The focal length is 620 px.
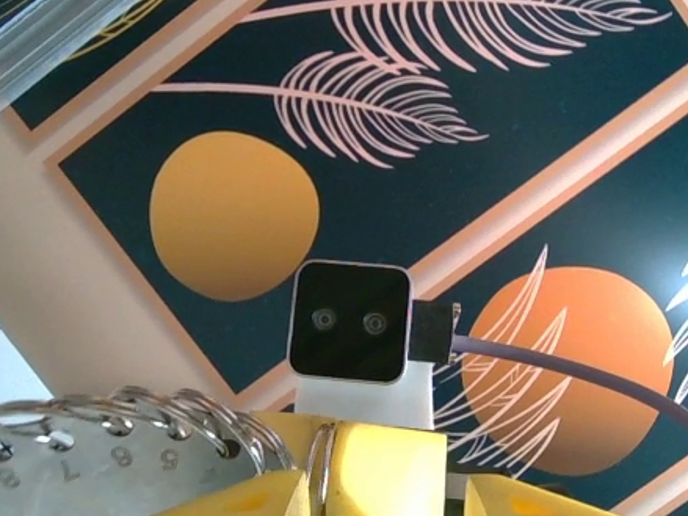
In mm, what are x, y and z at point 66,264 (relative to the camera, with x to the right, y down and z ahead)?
(-295, 7, 676)

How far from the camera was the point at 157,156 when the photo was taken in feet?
2.18

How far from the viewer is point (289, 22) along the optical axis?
646 mm

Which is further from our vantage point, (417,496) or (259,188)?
(259,188)

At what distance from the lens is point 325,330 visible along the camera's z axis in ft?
0.72

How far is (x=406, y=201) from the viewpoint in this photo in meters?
0.65

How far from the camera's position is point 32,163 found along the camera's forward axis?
26.38 inches

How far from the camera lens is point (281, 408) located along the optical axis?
0.68 meters

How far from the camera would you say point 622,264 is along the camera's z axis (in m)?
0.64

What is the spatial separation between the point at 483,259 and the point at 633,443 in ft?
0.87

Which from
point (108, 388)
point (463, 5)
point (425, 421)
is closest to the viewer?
point (425, 421)

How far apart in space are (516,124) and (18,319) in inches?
22.18

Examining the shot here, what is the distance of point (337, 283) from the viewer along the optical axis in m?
0.22

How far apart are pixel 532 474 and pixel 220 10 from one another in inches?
23.44

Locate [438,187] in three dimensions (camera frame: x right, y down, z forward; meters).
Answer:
(0.099, -0.074, 0.649)

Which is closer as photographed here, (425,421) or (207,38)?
(425,421)

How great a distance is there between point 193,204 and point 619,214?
450 millimetres
